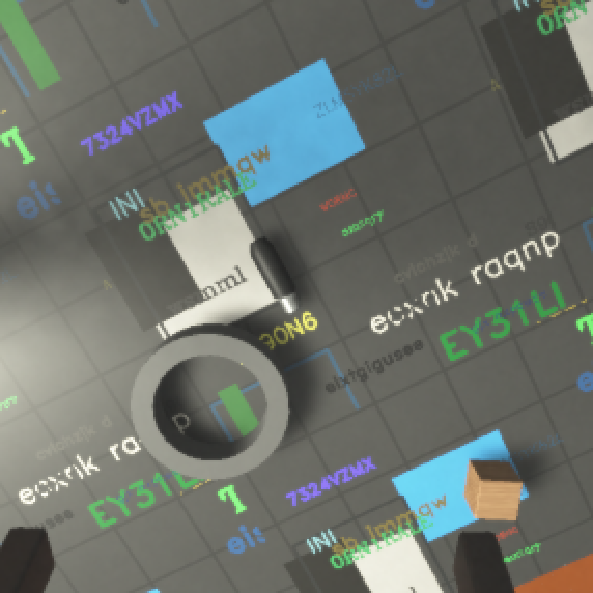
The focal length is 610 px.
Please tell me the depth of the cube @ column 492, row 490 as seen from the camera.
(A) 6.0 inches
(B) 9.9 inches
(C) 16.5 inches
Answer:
C
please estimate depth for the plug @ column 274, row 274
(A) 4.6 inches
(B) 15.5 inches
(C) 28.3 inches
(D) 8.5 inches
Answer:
B
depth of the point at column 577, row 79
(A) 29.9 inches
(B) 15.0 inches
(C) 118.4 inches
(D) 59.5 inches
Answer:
B
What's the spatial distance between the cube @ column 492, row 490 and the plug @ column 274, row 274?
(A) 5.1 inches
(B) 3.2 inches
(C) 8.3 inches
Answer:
C
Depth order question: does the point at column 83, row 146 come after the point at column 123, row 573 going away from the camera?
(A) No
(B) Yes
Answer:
A
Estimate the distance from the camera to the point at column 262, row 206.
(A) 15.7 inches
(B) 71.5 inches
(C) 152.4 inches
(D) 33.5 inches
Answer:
A
